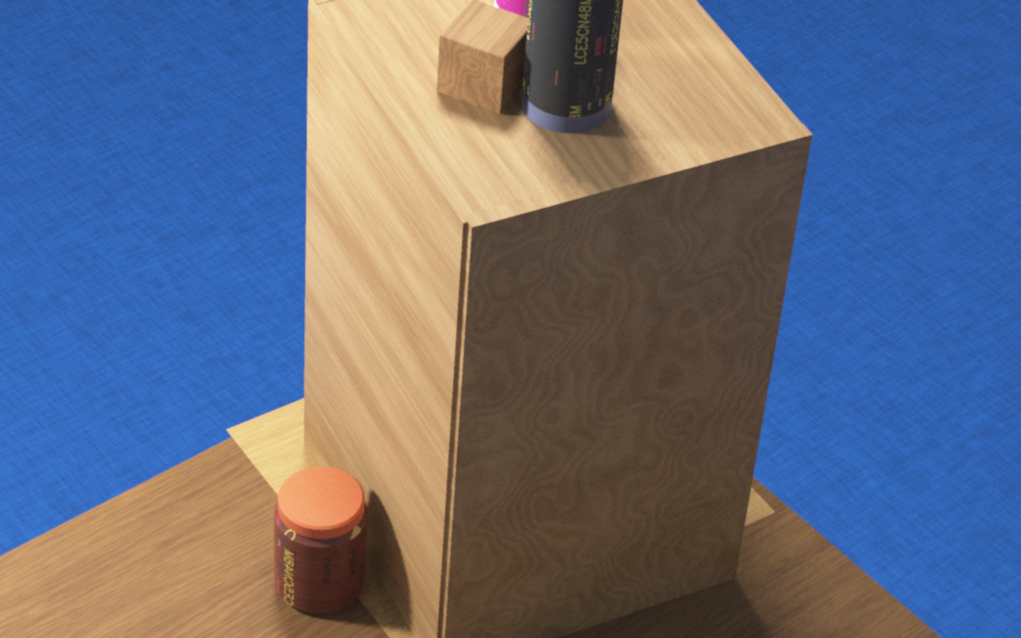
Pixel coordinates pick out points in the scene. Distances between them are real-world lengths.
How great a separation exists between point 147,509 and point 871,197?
1960mm

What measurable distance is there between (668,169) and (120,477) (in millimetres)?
1756

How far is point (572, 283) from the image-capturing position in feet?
6.595

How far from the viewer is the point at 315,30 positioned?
6.924 ft

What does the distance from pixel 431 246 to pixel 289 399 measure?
1742mm

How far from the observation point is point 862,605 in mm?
2345

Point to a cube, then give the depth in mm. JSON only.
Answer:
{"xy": [482, 56], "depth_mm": 1990}

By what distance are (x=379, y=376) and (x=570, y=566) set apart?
0.743 ft

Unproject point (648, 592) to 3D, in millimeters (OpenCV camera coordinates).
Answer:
(118, 233, 2315)

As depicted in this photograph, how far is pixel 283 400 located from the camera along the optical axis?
371.3cm

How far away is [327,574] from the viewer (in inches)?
89.04

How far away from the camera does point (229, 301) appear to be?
151.59 inches

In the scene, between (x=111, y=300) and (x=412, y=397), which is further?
(x=111, y=300)

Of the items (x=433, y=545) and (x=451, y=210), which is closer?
(x=451, y=210)

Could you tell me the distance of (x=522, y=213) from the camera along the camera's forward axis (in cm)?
193.7

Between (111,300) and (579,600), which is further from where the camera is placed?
(111,300)

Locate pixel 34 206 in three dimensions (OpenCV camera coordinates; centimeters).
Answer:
(-69.4, -16.3, 397.4)

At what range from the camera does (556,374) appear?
207.0cm
